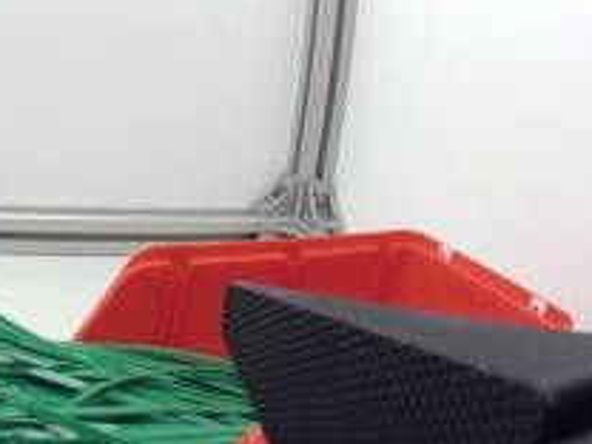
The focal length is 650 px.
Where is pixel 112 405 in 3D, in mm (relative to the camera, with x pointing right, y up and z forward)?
(-72, -78, 259)

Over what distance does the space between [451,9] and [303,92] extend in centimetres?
20.6

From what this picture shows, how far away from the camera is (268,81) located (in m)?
0.68

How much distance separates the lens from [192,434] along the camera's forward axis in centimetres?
25.6

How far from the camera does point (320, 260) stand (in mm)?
377

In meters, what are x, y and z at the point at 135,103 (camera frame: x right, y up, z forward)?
(-0.157, 0.116, 0.616)

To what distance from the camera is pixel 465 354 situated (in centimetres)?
7.1

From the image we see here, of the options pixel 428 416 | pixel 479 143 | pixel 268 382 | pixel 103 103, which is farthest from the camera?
pixel 103 103

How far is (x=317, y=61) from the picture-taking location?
65.9cm

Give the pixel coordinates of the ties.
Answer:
(35, 434)

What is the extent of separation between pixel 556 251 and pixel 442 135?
0.15 metres

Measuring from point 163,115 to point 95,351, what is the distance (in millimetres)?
382

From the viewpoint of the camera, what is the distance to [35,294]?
1.636 feet

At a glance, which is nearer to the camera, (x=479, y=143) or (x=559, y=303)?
(x=559, y=303)

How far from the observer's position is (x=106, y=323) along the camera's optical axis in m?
0.31

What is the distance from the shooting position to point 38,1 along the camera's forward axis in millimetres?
535

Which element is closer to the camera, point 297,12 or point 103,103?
point 103,103

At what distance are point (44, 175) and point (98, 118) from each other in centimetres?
7.8
